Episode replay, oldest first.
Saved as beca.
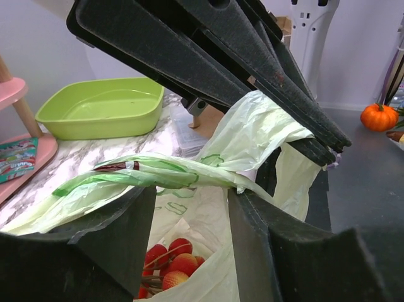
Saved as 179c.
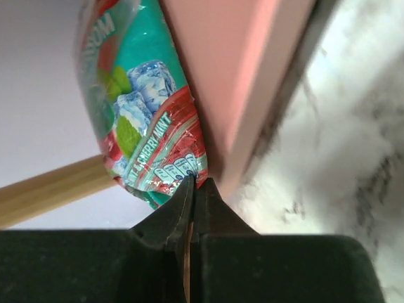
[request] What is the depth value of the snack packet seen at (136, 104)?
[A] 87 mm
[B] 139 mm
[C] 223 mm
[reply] B
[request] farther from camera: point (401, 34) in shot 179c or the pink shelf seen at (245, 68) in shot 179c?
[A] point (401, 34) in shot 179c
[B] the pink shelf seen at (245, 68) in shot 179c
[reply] B
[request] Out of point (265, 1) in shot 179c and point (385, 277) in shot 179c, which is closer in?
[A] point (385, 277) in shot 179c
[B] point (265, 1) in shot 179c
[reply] B
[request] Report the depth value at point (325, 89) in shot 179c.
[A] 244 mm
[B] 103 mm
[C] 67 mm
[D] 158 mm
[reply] B
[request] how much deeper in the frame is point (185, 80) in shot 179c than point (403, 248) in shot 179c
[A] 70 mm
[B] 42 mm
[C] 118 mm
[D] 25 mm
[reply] B
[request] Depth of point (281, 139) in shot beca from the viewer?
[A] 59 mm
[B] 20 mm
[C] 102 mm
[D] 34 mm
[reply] C
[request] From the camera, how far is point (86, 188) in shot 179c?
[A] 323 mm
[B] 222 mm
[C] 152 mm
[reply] B
